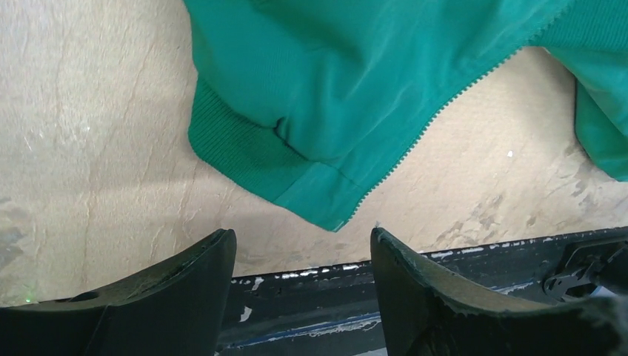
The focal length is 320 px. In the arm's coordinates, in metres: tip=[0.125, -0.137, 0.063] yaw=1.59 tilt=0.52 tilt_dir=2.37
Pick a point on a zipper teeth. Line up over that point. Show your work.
Zipper teeth: pixel (437, 112)
Where the gripper would land: (273, 186)
Offset right in the picture ≈ 0.114 m
Offset up in the picture ≈ 0.035 m
Picture right, in the arm's axes = (cos(yaw), sin(yaw)) = (cos(1.59), sin(1.59)) = (-0.019, 1.000)
Picture up, in the arm's axes = (-sin(yaw), cos(yaw)) = (-1.000, -0.019)
Move = offset right × picture right + offset up × picture up = 0.114 × (-0.019, 1.000) + 0.035 × (-1.000, -0.019) = (-0.037, 0.113) m
New position = tip + move = (0.125, -0.137) + (-0.037, 0.113) = (0.088, -0.024) m
Distance to move = √((-0.037)² + 0.113²) = 0.119 m
Lined up before moving (within 0.02 m)? 0.119 ≥ 0.02, so no
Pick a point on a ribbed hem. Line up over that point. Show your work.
Ribbed hem: pixel (237, 144)
Where the gripper would land: (273, 186)
Offset right in the picture ≈ -0.018 m
Offset up in the picture ≈ 0.030 m
Picture right, in the arm's axes = (cos(yaw), sin(yaw)) = (cos(1.59), sin(1.59)) = (-0.019, 1.000)
Picture up, in the arm's axes = (-sin(yaw), cos(yaw)) = (-1.000, -0.019)
Move = offset right × picture right + offset up × picture up = -0.018 × (-0.019, 1.000) + 0.030 × (-1.000, -0.019) = (-0.030, -0.019) m
New position = tip + move = (0.125, -0.137) + (-0.030, -0.019) = (0.095, -0.156) m
Distance to move = √((-0.030)² + (-0.019)²) = 0.036 m
Lined up before moving (within 0.02 m)? 0.036 ≥ 0.02, so no
